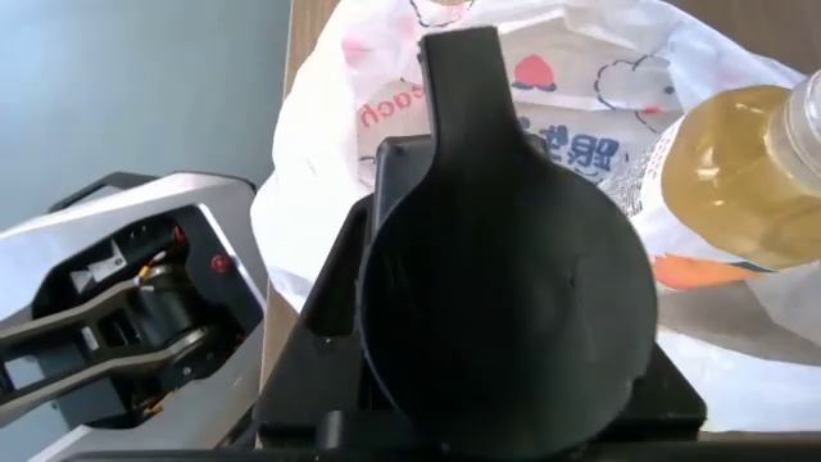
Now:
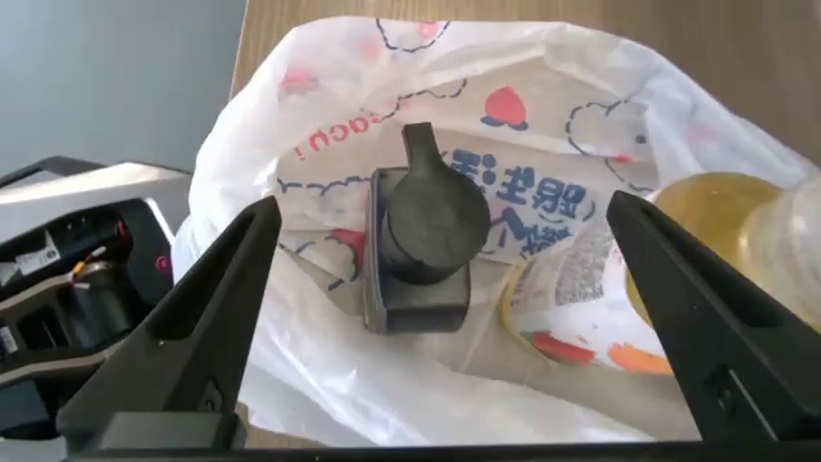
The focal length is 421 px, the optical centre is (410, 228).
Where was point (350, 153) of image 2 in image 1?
[399, 128]
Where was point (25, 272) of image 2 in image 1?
[97, 279]
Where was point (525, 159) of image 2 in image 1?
[557, 118]
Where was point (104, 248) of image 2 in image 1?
[164, 252]
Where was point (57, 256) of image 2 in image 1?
[123, 262]
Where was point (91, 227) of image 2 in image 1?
[151, 234]
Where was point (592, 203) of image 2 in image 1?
[625, 154]
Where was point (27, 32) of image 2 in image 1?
[83, 64]
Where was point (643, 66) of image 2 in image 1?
[663, 21]
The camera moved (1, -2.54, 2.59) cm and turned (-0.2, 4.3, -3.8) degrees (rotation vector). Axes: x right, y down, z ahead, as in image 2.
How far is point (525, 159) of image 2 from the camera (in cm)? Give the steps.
In image 1: (557, 118)
Lens distortion: small
Corrected for the turn = (557, 118) rotated by (0.2, -4.3, 3.8) degrees = (529, 128)
Shift in y = 128 - 159 = -31 px
Pixels from centre = 128 - 228 = -100 px
Depth = (focal length * move down - pixels from centre * move ahead) / shift = (421 * (-2.54) - (-100) * 2.59) / (-31) = (-1069.34 - (-259)) / (-31) = -810.34 / (-31) = 26.1 cm
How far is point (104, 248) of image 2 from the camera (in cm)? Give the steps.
In image 1: (164, 252)
Lens distortion: small
Corrected for the turn = (164, 252) rotated by (0.2, -4.3, 3.8) degrees = (119, 233)
Shift in x = 119 - 104 = 15 px
Pixels from centre = 119 - 410 = -291 px
Depth = (focal length * move right - pixels from centre * move ahead) / shift = (421 * 1 - (-291) * 2.59) / 15 = (421 - (-753.69)) / 15 = 1174.69 / 15 = 78.3 cm
